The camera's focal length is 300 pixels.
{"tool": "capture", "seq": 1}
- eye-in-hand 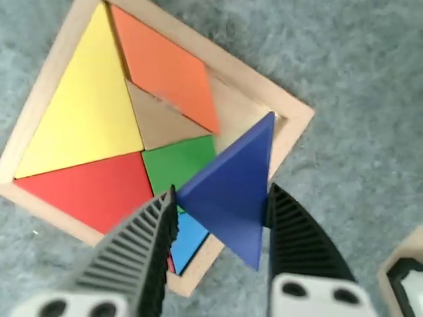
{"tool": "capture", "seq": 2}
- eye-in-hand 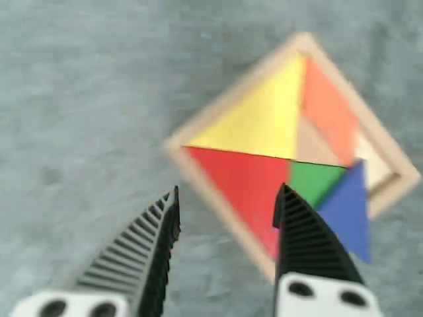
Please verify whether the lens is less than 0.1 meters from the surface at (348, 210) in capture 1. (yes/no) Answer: No.
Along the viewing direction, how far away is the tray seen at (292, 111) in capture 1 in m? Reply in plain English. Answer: The depth is 0.135 meters.
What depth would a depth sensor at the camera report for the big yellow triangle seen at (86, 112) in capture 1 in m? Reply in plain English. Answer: 0.134 meters, roughly.
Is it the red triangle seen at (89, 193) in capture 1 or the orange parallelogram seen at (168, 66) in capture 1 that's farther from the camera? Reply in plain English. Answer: The red triangle, I'd say.
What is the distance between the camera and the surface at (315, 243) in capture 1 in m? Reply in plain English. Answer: Roughly 0.093 meters from the viewpoint.
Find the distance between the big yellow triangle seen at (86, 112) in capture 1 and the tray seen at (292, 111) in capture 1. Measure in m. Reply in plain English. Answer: 0.092 meters or so.
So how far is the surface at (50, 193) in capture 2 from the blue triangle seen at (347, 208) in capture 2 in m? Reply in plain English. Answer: It's about 0.188 meters.
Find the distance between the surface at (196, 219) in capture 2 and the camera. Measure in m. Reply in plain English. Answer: Roughly 0.195 meters from the viewpoint.
